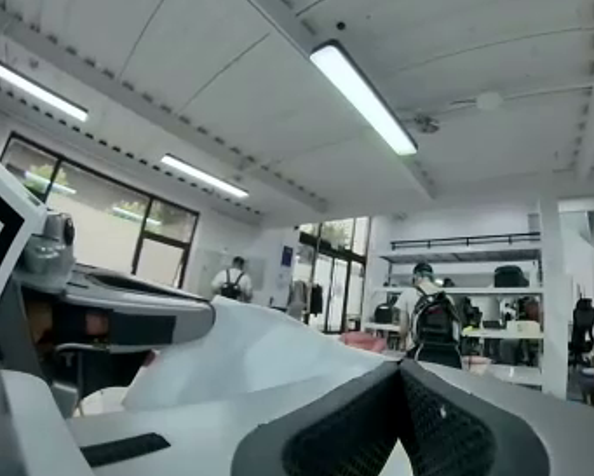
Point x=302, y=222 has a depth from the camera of 195.5 inches.
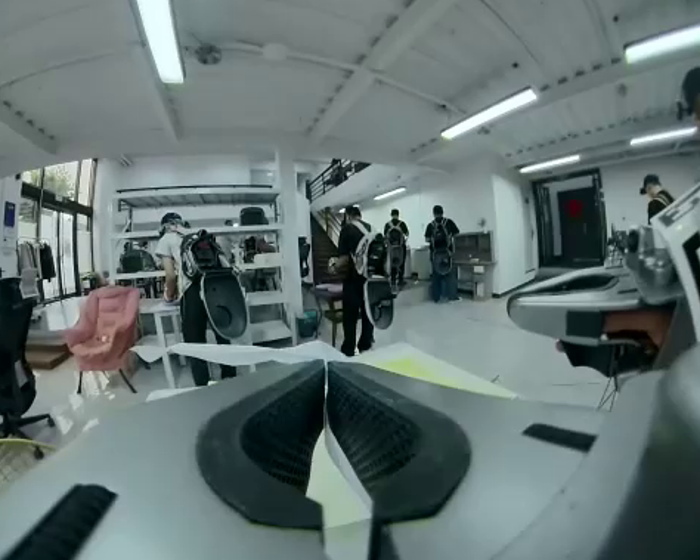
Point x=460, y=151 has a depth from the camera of 145.4 inches.
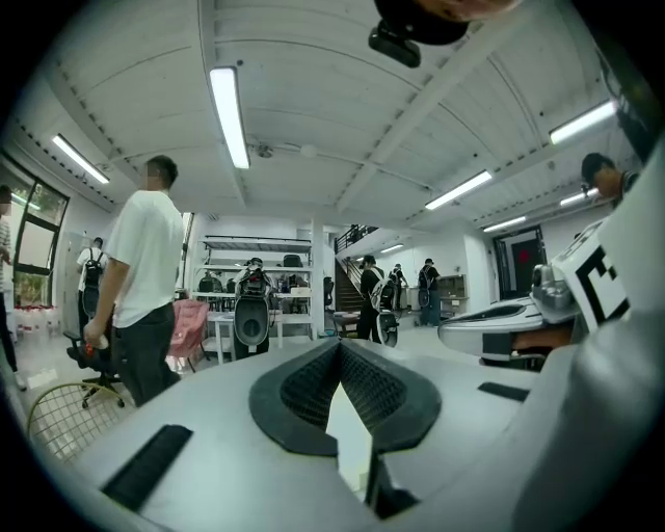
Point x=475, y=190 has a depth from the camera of 90.3 inches.
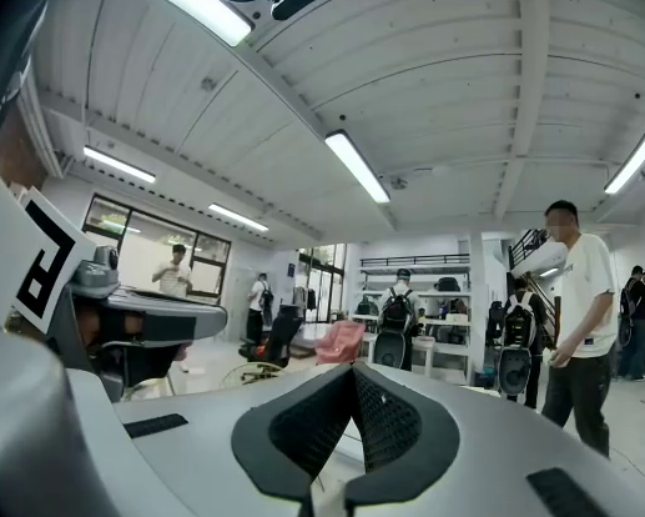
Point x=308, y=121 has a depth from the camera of 59.7 inches.
